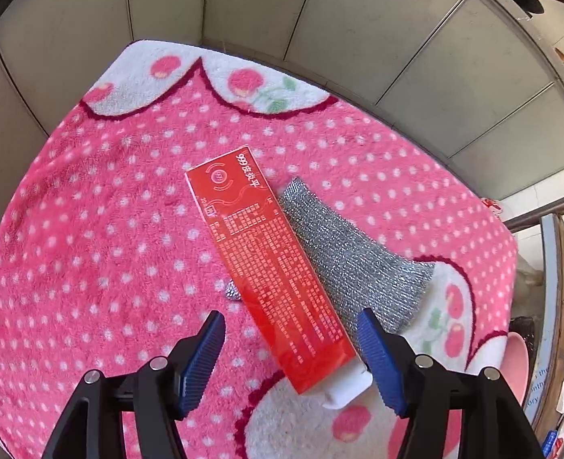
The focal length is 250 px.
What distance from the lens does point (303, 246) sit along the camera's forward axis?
0.157 m

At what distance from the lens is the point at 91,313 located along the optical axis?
0.119 meters

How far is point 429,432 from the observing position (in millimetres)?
39

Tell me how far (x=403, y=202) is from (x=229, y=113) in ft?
0.523

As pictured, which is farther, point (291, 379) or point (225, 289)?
point (225, 289)

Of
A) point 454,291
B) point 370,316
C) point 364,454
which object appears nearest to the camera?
point 370,316

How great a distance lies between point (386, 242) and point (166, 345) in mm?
170

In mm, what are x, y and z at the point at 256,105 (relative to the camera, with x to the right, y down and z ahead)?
(-21, -100, 183)

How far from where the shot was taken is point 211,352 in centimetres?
9.2

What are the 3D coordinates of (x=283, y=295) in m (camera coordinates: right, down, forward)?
(0.001, 0.032, 0.120)

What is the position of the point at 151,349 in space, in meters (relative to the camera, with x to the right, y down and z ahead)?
(-0.080, 0.070, 0.123)

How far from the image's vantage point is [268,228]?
128 mm

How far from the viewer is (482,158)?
0.760 metres

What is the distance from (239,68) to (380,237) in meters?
0.185

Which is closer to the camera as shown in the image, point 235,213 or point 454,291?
point 235,213

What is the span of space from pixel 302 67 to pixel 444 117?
565 millimetres

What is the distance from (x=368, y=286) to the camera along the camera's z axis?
0.158 metres

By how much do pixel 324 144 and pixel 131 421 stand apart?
0.245 metres

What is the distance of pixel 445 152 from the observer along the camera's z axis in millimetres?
853

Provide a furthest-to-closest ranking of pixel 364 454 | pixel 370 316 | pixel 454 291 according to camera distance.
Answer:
pixel 454 291, pixel 364 454, pixel 370 316

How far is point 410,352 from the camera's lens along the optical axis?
0.246 ft

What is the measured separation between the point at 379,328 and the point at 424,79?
0.891 m
